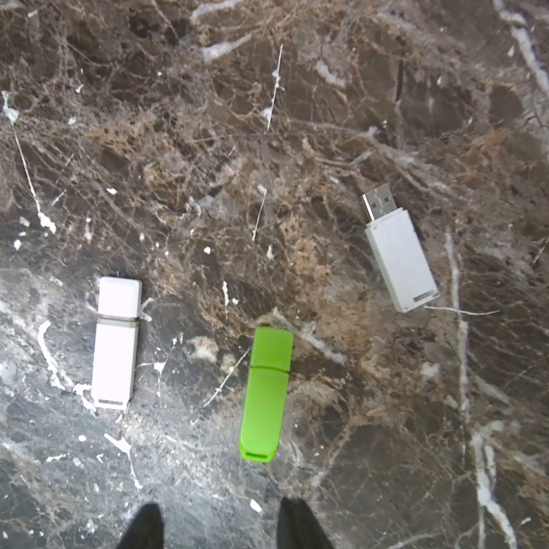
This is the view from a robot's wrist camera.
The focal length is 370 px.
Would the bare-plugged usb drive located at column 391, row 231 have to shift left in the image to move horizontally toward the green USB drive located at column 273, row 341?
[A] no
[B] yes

B

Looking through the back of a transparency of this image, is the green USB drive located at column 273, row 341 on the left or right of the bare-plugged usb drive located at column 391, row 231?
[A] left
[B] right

B

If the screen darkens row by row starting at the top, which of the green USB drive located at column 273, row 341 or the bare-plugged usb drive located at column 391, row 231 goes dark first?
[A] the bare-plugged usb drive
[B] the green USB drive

A

